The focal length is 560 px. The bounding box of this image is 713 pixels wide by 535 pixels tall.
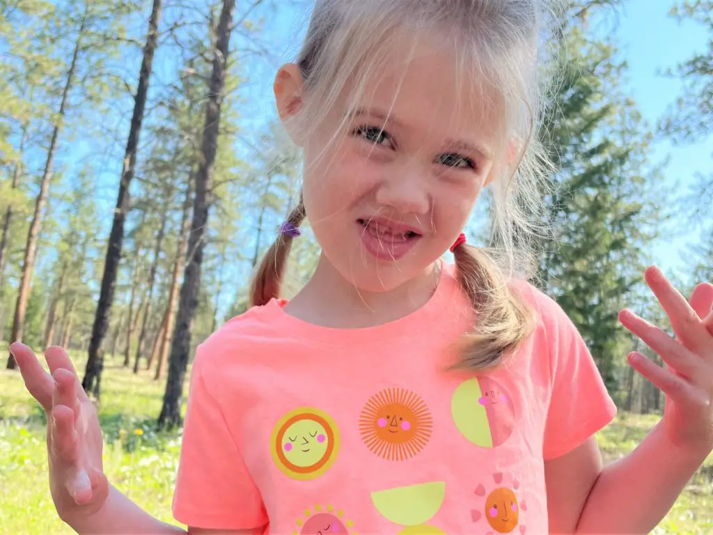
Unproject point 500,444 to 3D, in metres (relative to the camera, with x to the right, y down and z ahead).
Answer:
(0.23, 0.29, 0.90)

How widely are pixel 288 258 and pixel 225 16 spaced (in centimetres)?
620

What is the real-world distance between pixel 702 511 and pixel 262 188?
4.96 metres

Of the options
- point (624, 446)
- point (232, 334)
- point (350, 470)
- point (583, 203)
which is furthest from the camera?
point (583, 203)

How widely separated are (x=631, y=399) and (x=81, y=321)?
86.6 feet

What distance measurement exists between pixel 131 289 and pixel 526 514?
18899 millimetres

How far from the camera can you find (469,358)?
95 centimetres

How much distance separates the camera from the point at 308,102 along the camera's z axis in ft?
3.41

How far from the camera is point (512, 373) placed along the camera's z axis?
38.3 inches

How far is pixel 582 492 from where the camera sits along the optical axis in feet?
3.36

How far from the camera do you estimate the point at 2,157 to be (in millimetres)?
10680

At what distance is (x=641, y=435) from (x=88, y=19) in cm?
1161

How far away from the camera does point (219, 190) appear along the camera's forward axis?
382 inches

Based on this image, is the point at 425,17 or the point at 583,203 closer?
the point at 425,17

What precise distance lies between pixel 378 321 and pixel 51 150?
41.7ft

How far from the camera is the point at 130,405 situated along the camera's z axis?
870 cm

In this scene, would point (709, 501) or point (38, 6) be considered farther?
point (38, 6)

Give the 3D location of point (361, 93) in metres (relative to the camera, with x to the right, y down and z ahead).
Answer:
(0.01, -0.28, 0.89)

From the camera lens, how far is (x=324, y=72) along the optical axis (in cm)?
100

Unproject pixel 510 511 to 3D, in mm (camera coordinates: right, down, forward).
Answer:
(235, 374, 854)

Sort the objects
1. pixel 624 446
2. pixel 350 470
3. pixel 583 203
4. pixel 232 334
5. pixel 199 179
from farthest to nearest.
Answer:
pixel 583 203 → pixel 624 446 → pixel 199 179 → pixel 232 334 → pixel 350 470

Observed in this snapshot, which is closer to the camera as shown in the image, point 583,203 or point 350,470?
point 350,470

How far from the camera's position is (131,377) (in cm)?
1568
